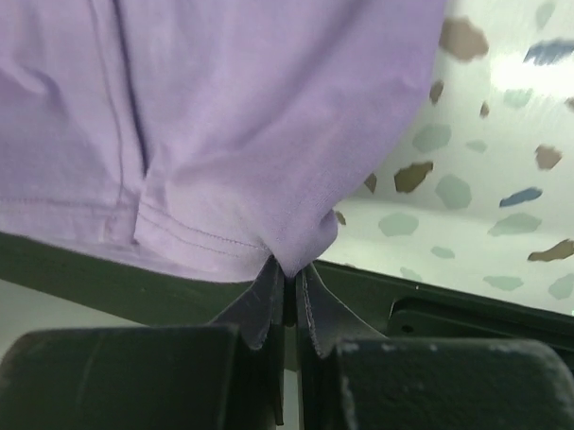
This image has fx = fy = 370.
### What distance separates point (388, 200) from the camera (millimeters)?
179 millimeters

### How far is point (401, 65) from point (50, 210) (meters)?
0.203 meters

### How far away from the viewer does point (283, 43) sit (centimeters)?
14.5 centimeters

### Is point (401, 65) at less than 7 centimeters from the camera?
no

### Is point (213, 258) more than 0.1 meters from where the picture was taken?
yes

